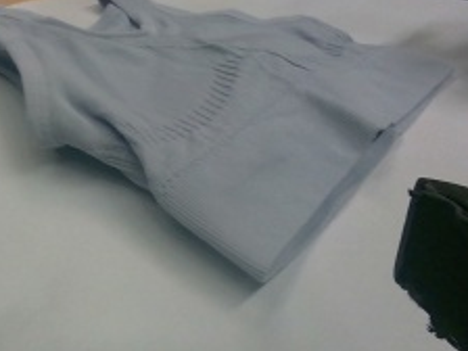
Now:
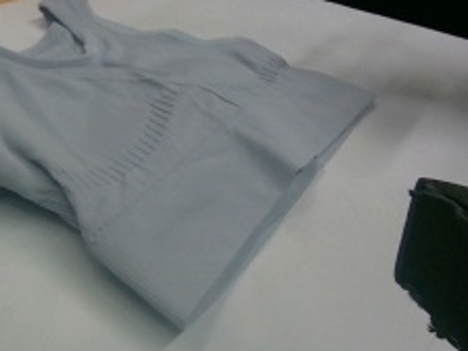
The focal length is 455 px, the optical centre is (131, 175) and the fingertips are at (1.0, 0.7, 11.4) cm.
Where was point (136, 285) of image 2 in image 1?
[210, 235]
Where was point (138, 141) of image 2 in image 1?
[204, 101]
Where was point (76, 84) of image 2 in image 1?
[137, 51]
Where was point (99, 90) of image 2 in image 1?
[160, 57]
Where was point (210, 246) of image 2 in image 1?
[287, 203]
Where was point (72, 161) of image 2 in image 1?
[136, 119]
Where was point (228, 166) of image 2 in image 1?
[301, 126]
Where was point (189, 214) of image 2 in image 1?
[261, 170]
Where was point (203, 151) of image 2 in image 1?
[274, 111]
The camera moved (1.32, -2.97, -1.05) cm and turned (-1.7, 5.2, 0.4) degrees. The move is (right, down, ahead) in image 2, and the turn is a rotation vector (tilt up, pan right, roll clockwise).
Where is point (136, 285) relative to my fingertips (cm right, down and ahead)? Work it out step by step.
In image 1: (210, 235)
Lens distortion: small
Without the rotation = (210, 235) rotated by (1.7, -5.2, -0.4) degrees = (168, 220)
Parallax in y = 220 - 285 = -65 px
Pixels from centre = 220 - 175 = 45 px
Depth = (focal length * move down - pixels from centre * move ahead) / parallax = (455 * (-2.97) - 45 * (-1.05)) / (-65) = (-1351.35 - (-47.25)) / (-65) = -1304.1 / (-65) = 20.1 cm
Right of the camera = (x - centre x) * depth / focal length = (136 - 131) * 20.1 / 455 = 0.2 cm
Down from the camera = (y - centre y) * depth / focal length = (285 - 175) * 20.1 / 455 = 4.9 cm
From the fingertips = (right, down, depth) - fingertips = (0.2, 4.9, 20.1) - (1.0, 0.7, 11.4) = (-0.8, 4.2, 8.7) cm
Between the fingers? no
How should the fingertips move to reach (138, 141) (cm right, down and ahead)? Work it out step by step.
In image 1: (204, 101)
Lens distortion: small
Without the rotation = (204, 101) rotated by (1.7, -5.2, -0.4) degrees = (162, 88)
Parallax in y = 88 - 141 = -53 px
Pixels from centre = 88 - 175 = -87 px
Depth = (focal length * move down - pixels from centre * move ahead) / parallax = (455 * (-2.97) - (-87) * (-1.05)) / (-53) = (-1351.35 - 91.35) / (-53) = -1442.7 / (-53) = 27.2 cm
Right of the camera = (x - centre x) * depth / focal length = (138 - 131) * 27.2 / 455 = 0.4 cm
Down from the camera = (y - centre y) * depth / focal length = (141 - 175) * 27.2 / 455 = -2.0 cm
From the fingertips = (right, down, depth) - fingertips = (0.4, -2.0, 27.2) - (1.0, 0.7, 11.4) = (-0.6, -2.7, 15.8) cm
Between the fingers? no
